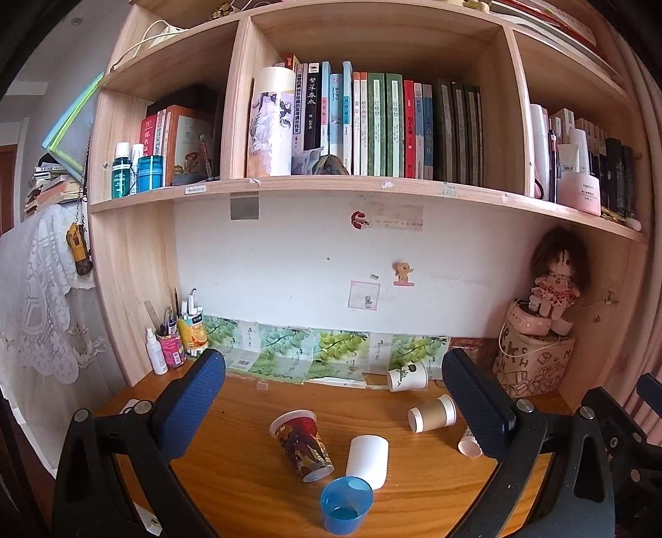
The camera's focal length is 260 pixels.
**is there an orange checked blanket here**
no

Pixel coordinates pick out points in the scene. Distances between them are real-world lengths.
**How far is the spot at column 116, row 180 away from the spot at column 332, row 137?**
~471mm

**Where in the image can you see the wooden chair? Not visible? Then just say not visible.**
not visible

**Point to a white leaf-print cup. Not visible? Then just say not visible.**
column 407, row 376

**Where in the image do you see the wooden desk, and how far from the camera (in mm)? Not visible? Then just say not visible.**
column 254, row 475, 321mm

**Camera-to-spot at column 407, row 138 range?**
~387mm

